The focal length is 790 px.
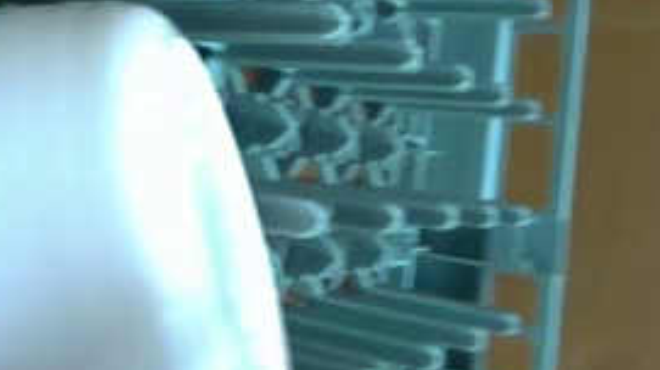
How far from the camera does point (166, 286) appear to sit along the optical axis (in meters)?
0.12

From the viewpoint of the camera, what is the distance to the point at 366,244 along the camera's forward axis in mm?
359

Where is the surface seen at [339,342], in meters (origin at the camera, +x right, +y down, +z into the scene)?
(0.004, 0.062, 0.327)

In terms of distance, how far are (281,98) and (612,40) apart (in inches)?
17.91

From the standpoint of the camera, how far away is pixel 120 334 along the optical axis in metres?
0.12

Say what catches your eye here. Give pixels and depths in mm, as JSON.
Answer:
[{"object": "small pinkish-white bowl", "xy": [40, 251], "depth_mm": 116}]

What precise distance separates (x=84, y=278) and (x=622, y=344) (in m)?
0.60

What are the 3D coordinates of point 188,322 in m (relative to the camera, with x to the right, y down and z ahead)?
(-0.021, 0.020, 0.123)

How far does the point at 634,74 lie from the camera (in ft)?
2.15

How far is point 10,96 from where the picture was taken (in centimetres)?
12.1

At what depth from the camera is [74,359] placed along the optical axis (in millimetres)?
117

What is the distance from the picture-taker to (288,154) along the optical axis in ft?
0.96

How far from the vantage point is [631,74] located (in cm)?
65.5
